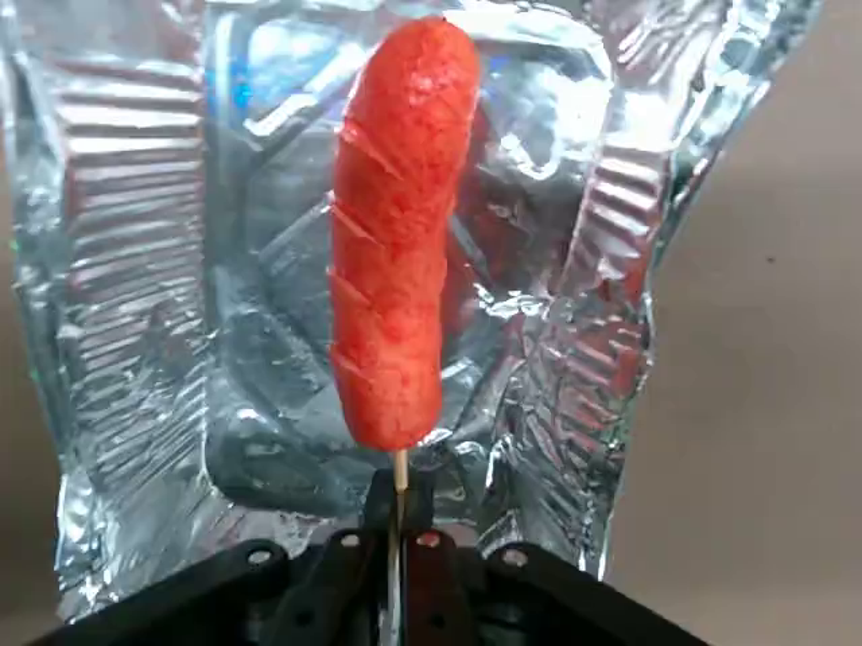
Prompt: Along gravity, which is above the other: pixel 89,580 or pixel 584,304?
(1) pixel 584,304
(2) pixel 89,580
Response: (2)

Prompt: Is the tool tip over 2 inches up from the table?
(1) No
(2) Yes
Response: (1)

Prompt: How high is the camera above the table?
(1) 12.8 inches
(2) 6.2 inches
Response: (2)

